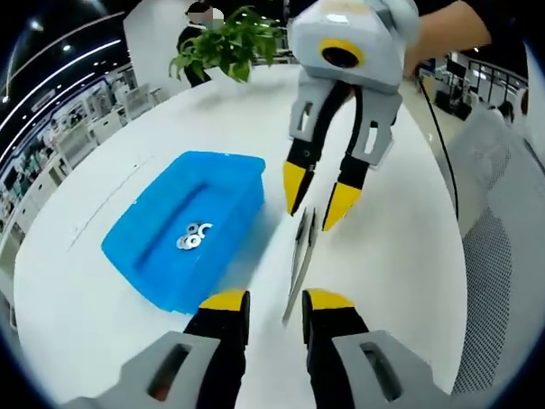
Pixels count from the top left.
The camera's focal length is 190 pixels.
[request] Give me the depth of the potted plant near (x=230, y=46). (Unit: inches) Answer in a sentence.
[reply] In camera coordinates, the potted plant near (x=230, y=46) has a depth of 16.8 inches.
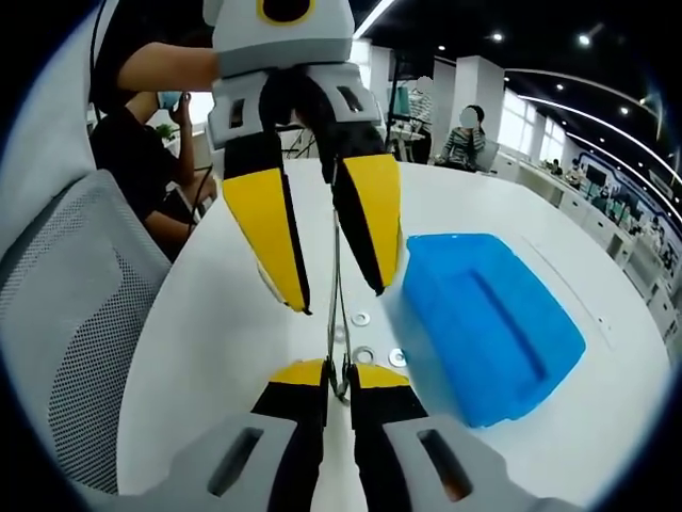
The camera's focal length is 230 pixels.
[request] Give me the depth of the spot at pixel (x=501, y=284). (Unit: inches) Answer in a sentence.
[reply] In camera coordinates, the spot at pixel (x=501, y=284) has a depth of 7.9 inches.
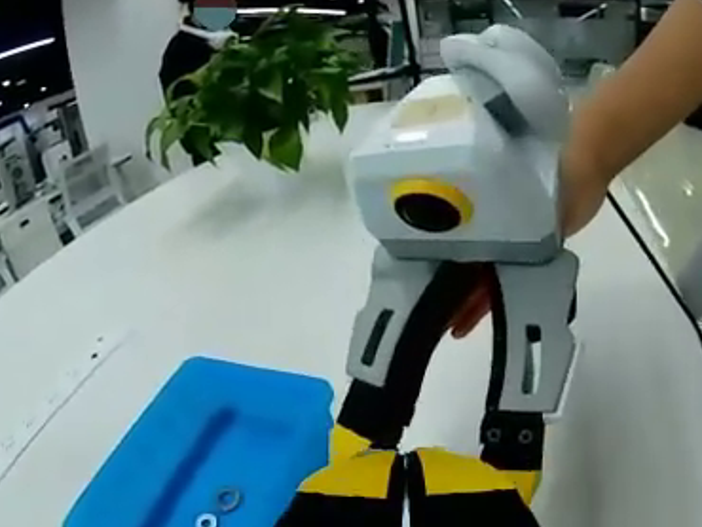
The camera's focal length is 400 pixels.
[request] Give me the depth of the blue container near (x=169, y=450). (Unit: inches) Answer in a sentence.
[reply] In camera coordinates, the blue container near (x=169, y=450) has a depth of 9.4 inches.
